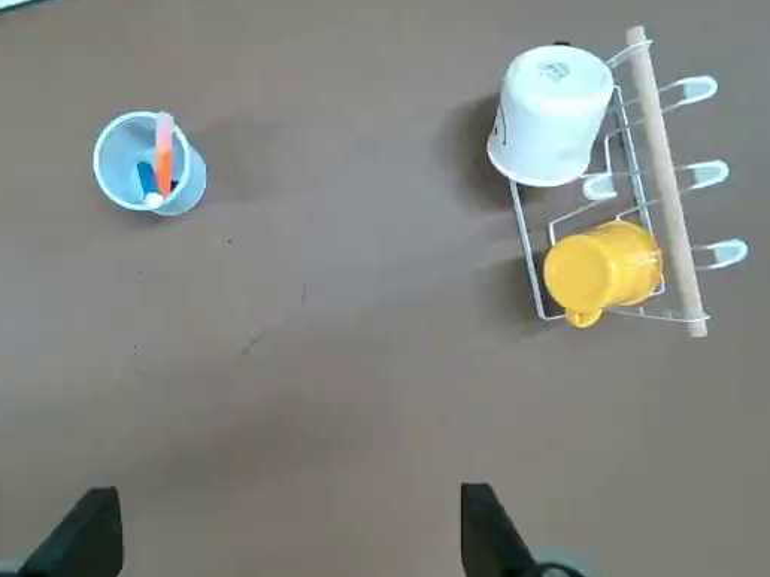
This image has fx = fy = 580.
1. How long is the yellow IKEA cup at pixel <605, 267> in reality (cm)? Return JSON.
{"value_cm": 9.4}
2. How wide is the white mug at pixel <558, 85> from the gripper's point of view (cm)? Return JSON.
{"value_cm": 8.6}
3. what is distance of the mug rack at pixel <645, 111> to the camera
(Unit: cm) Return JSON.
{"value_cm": 45.5}
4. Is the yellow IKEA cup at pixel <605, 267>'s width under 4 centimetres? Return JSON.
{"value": false}
